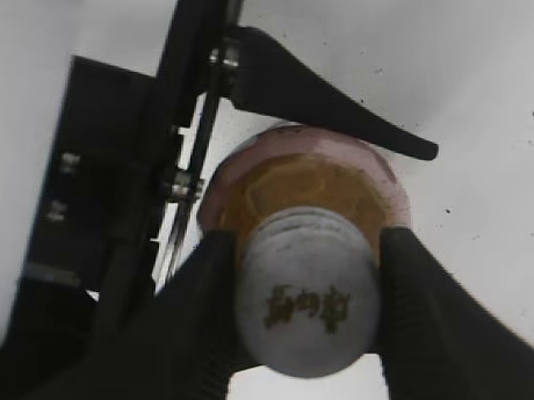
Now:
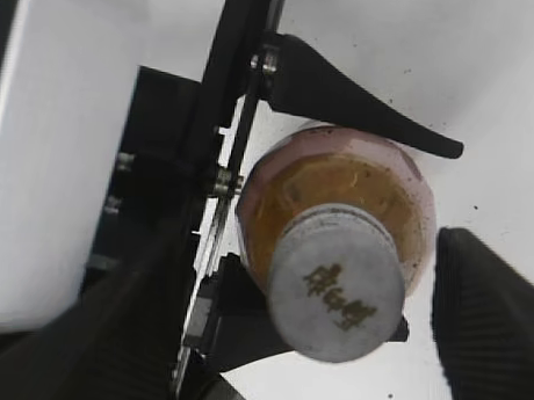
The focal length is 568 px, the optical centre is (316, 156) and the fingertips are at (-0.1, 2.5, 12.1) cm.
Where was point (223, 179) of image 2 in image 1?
[182, 182]
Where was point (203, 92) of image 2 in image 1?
[158, 88]
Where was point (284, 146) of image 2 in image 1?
[250, 147]
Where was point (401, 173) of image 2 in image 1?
[374, 175]
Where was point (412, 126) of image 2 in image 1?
[385, 127]
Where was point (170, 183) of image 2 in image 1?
[121, 187]
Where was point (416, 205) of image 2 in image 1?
[391, 209]
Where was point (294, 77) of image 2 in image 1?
[258, 73]
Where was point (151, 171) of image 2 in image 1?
[101, 173]
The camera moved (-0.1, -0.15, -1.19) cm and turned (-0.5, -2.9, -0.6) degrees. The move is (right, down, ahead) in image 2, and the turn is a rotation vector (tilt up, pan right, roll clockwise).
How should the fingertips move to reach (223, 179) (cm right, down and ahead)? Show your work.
Same point in image 1: (182, 182)
Lens distortion: small
Corrected for the turn = (182, 182) rotated by (0.5, 2.9, 0.6) degrees = (212, 176)
Disparity in x = 212 - 223 = -11 px
Pixels from centre = 212 - 316 = -104 px
Depth = (focal length · move right - pixels from centre · move ahead) / disparity = (568 · (-0.1) - (-104) · (-1.19)) / (-11) = (-56.8 - 123.76) / (-11) = -180.56 / (-11) = 16.4 cm
Right of the camera = (x - centre x) · depth / focal length = (223 - 316) · 16.4 / 568 = -2.7 cm
Down from the camera = (y - centre y) · depth / focal length = (179 - 156) · 16.4 / 568 = 0.7 cm
From the fingertips = (right, down, depth) - fingertips = (-2.7, 0.7, 16.4) - (-0.1, 2.5, 12.1) = (-2.6, -1.8, 4.3) cm
Between the fingers? no
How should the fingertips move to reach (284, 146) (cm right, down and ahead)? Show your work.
Same point in image 1: (250, 147)
Lens distortion: small
Corrected for the turn = (250, 147) rotated by (0.5, 2.9, 0.6) degrees = (279, 142)
Disparity in x = 279 - 284 = -5 px, too small to triangulate
Depth ≈ 18.1 cm
Right of the camera = (x - centre x) · depth / focal length = (284 - 316) · 18.1 / 568 = -1.0 cm
Down from the camera = (y - centre y) · depth / focal length = (146 - 156) · 18.1 / 568 = -0.3 cm
From the fingertips = (right, down, depth) - fingertips = (-1.0, -0.3, 18.1) - (-0.1, 2.5, 12.1) = (-0.9, -2.8, 6.0) cm
Between the fingers? no
